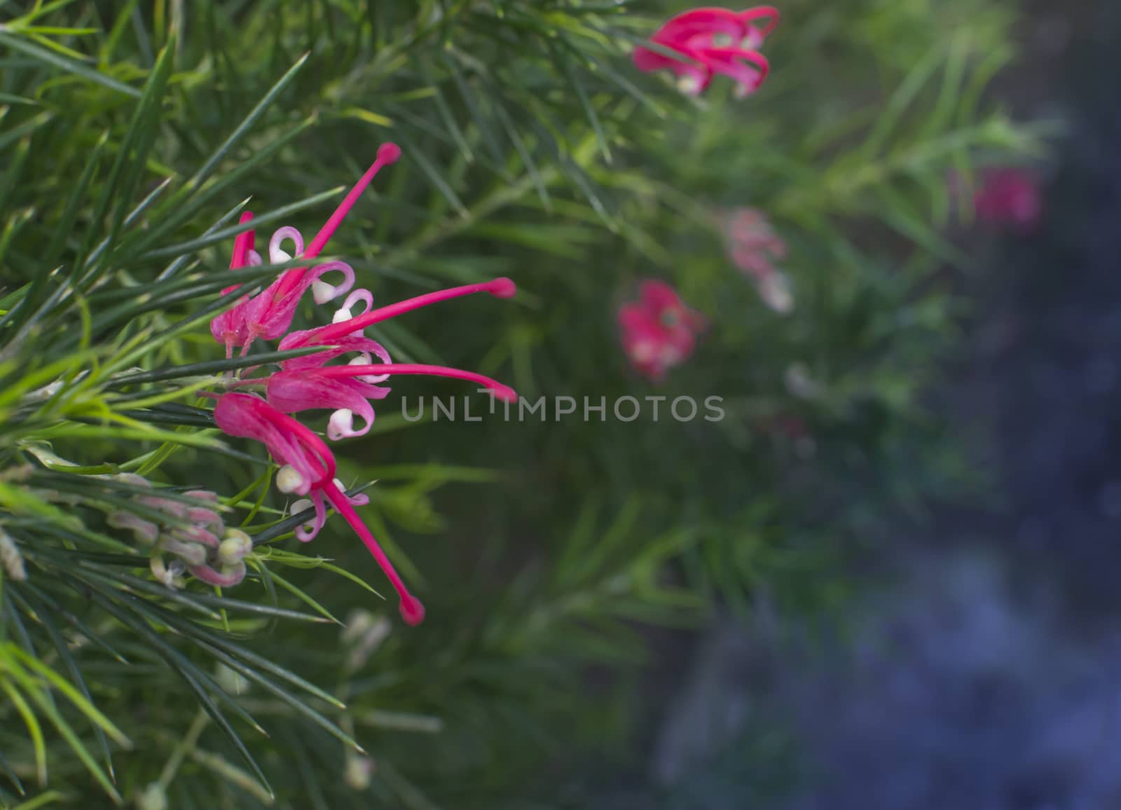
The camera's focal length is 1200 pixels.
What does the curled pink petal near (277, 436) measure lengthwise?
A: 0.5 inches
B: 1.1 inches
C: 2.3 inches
A
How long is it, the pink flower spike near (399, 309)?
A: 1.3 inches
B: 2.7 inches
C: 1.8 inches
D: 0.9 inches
D
